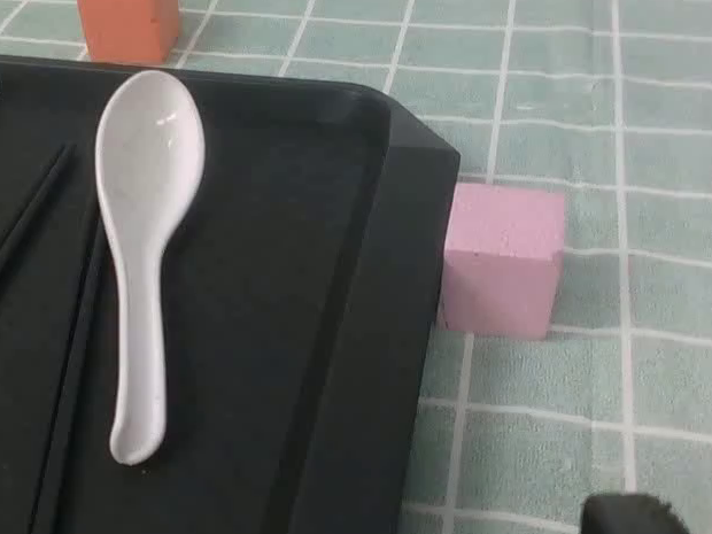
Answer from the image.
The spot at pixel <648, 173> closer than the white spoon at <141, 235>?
no

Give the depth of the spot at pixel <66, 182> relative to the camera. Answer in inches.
Close to 15.0 inches.

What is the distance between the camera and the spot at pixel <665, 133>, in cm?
Roughly 42.2 centimeters.

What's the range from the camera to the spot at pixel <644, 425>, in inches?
It's 12.1 inches away.

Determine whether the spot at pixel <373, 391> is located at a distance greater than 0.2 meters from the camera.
yes

